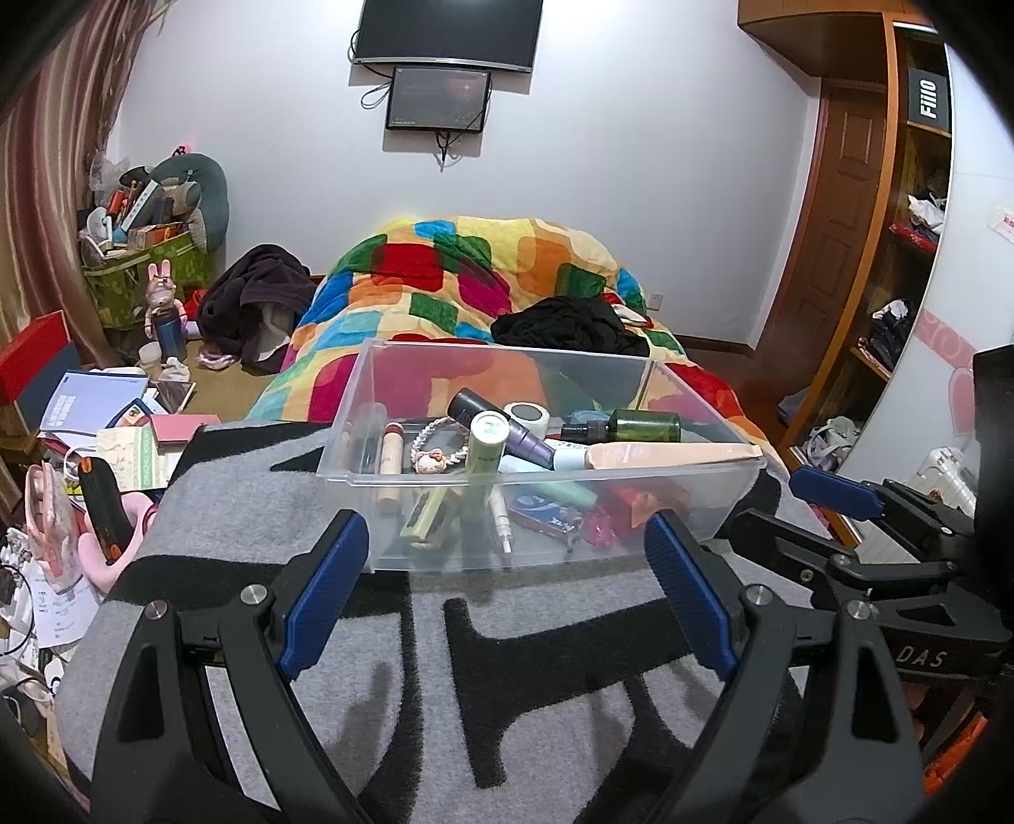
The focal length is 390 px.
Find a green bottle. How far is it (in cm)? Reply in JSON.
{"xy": [628, 424], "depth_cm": 28.7}
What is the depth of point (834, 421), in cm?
119.7
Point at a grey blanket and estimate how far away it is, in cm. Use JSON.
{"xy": [540, 693], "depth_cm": 14.4}
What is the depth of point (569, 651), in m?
0.166
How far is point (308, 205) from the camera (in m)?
1.373
